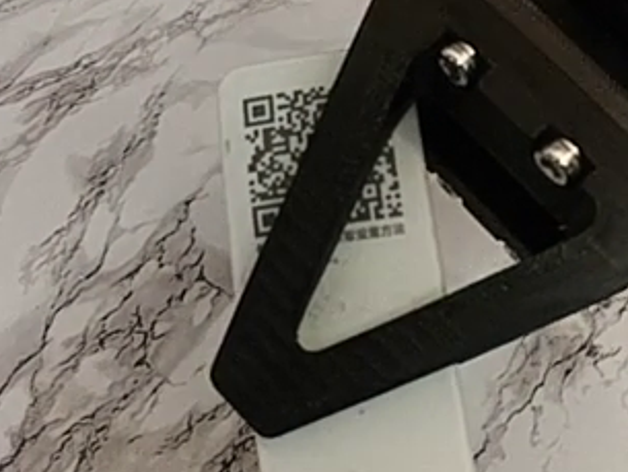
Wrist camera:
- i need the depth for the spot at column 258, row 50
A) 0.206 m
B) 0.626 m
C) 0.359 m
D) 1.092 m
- C)
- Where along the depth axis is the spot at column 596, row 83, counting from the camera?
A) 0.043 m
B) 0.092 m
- B)
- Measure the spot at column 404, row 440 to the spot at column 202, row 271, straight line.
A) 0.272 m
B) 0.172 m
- B)
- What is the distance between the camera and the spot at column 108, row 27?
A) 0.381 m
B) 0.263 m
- A)
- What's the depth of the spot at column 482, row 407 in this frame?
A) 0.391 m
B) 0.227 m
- B)
